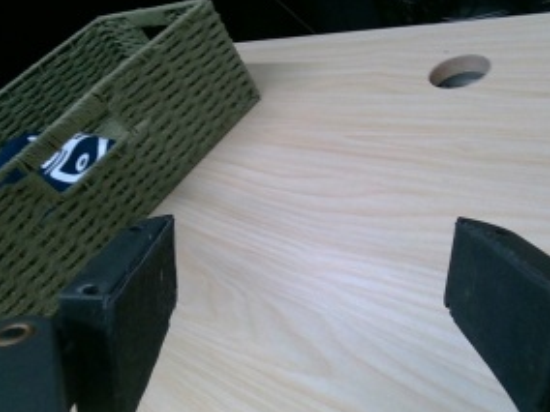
**Question:** Where along the depth axis is the basket near column 6, row 240, counting from the camera? Answer in a sentence.
**Answer:** The distance from the camera to the basket near column 6, row 240 is 32.7cm.

**Question:** Which of point column 272, row 111 and point column 28, row 310 is at the greater distance from the camera? Answer in a sentence.
**Answer:** When point column 272, row 111 and point column 28, row 310 are compared by camera distance, the farther is point column 272, row 111.

**Question:** please estimate depth for point column 252, row 26
Answer in a sentence.
**Answer:** The distance from the camera to point column 252, row 26 is 152.2cm.

**Question:** So how far away from us is point column 543, row 171 in this picture? Answer in a sentence.
**Answer:** From the lens, point column 543, row 171 is about 26.2cm away.

**Question:** the depth at point column 260, row 376? Answer in a sentence.
**Answer:** Judging by eye, point column 260, row 376 is 24.7cm from the camera.

**Question:** From the camera's point of view, is point column 208, row 236 or point column 361, row 378 farther away? Answer in a sentence.
**Answer:** As for point column 361, row 378 and point column 208, row 236, the farther away is point column 208, row 236.

**Question:** Judging from the image, how far is the basket near column 6, row 240 from point column 260, row 376? Answer in a sentence.
**Answer:** As the crow flies, the basket near column 6, row 240 to point column 260, row 376 is 23.0cm.

